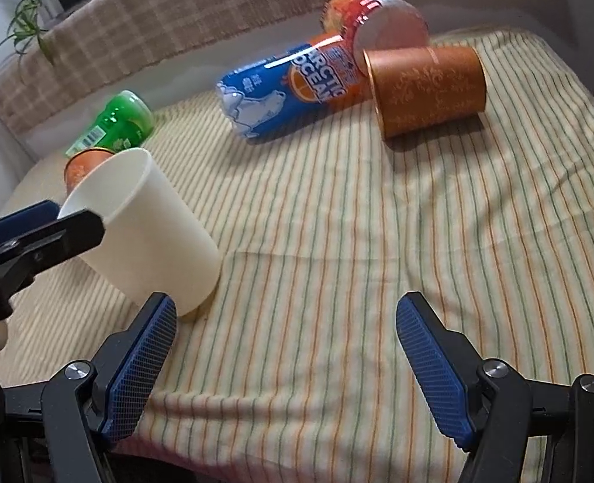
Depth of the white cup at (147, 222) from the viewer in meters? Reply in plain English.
Roughly 0.18 metres from the viewpoint.

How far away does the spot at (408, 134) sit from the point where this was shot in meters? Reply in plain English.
0.26 metres from the camera.

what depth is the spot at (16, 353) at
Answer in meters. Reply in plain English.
Its depth is about 0.26 metres.

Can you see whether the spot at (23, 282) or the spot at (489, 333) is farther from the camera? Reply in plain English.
Farther: the spot at (489, 333)

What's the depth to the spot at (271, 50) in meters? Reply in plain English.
Somewhere near 0.41 metres.

